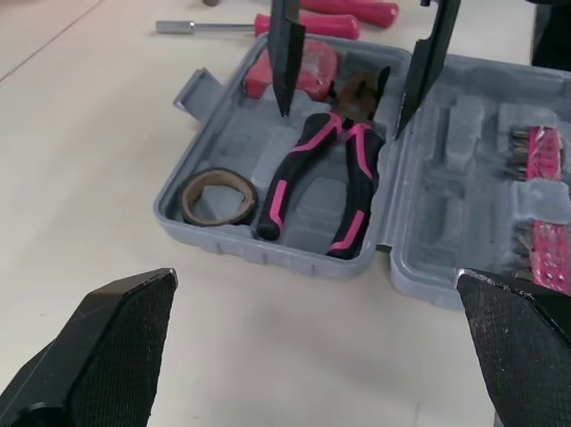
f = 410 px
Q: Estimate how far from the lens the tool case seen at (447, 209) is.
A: 23.1 centimetres
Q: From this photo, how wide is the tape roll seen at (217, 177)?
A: 4.4 centimetres
